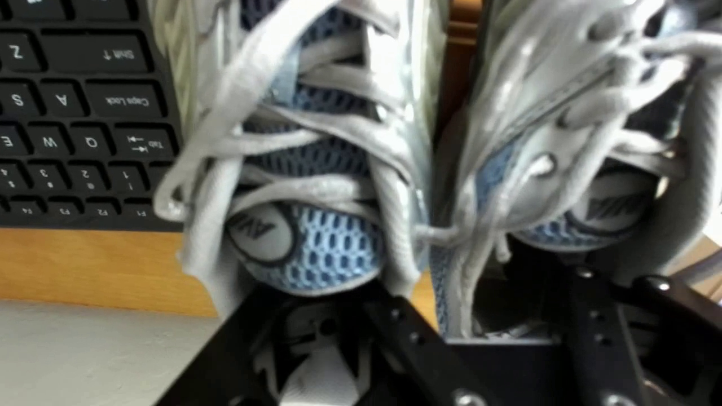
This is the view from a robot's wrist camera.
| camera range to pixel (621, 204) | 10.9 cm |
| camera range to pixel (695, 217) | 10.4 cm |
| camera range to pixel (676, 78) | 9.2 cm |
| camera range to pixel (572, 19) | 9.2 cm |
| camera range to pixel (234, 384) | 8.1 cm |
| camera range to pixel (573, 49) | 9.2 cm |
